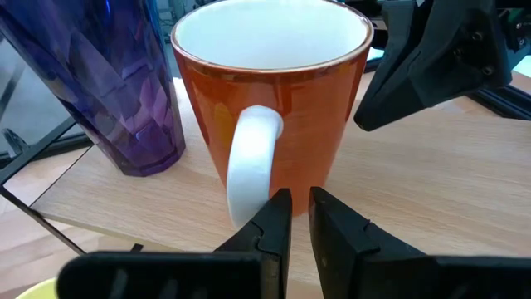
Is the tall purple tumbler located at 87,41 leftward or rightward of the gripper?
The answer is left.
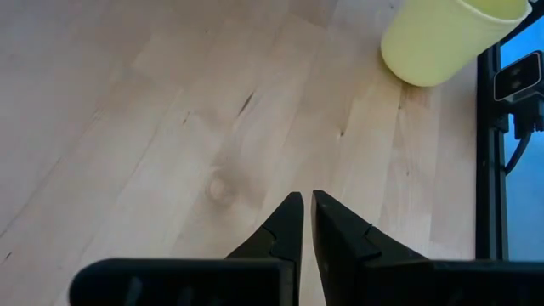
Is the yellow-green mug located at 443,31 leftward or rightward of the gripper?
The answer is right.
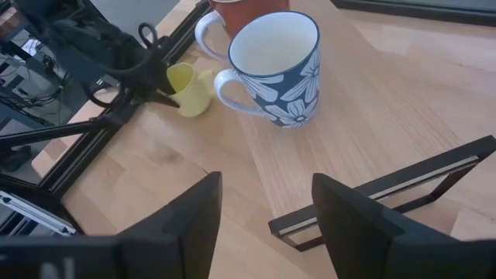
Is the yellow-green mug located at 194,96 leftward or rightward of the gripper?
The answer is left.
